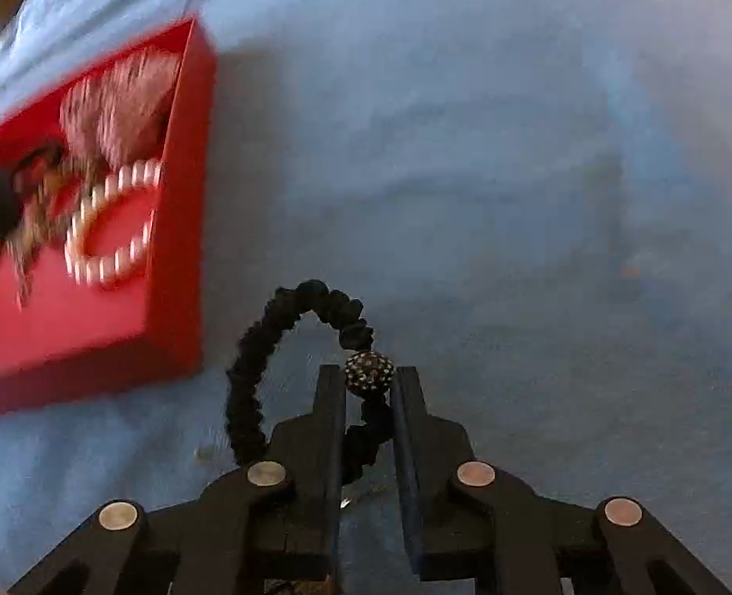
<question>Tell me if the surface at x=712, y=120 is farther away than the surface at x=725, y=522. True or false?</question>
<answer>true</answer>
<question>How far does the surface at x=410, y=243 sit from the surface at x=366, y=5? Tell me briefly.</question>
<answer>approx 8 in</answer>
<question>Of the surface at x=449, y=263 and the surface at x=366, y=5, which is a longer way from the camera? Tell me briefly.</question>
<answer>The surface at x=366, y=5 is farther.</answer>
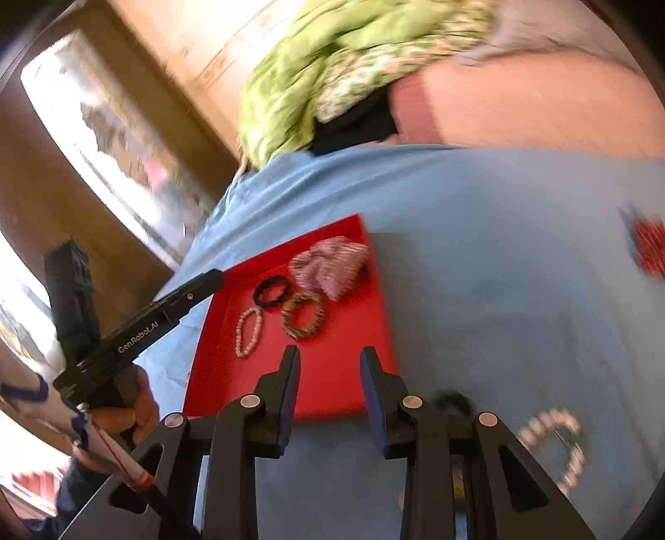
<question>Tell me if the surface at x=290, y=352 is farther away than the surface at x=165, y=142. True or false?</question>
<answer>false</answer>
<question>How far does the surface at x=357, y=198 sit from the surface at x=461, y=438? Tell me briefly.</question>
<answer>approx 16 in</answer>
<question>Of the surface at x=357, y=198 and the surface at x=313, y=143, which is a longer way from the camera? Tell me briefly.</question>
<answer>The surface at x=313, y=143 is farther.</answer>
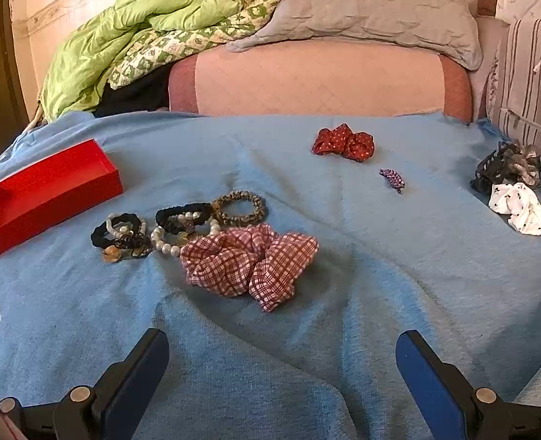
<question>Tell me if the surface at x=241, y=79 is farther away than the surface at x=222, y=293. True or false?</question>
<answer>true</answer>
<question>How far does the surface at x=222, y=293 sit from the surface at x=241, y=79? Tell me briefly.</question>
<answer>approx 24 in</answer>
<question>Of the surface at x=221, y=353 and the surface at x=447, y=124, which is a longer way from the camera? Tell me briefly.</question>
<answer>The surface at x=447, y=124 is farther.</answer>
